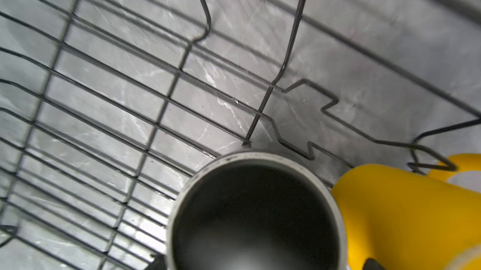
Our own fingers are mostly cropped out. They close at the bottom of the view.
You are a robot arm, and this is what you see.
Input: What distance along the pointing axis separates the jaws from the tipped yellow mug near <420, 221>?
Output: 1.1 cm ahead.
Input: Robot, how far are your fingertips from the black mug near <255, 241>?
Output: 1.3 cm.
Input: Give the horizontal offset in the image from the fingertips to the tipped yellow mug near <420, 221>.
Output: 7.4 cm right, more or less.
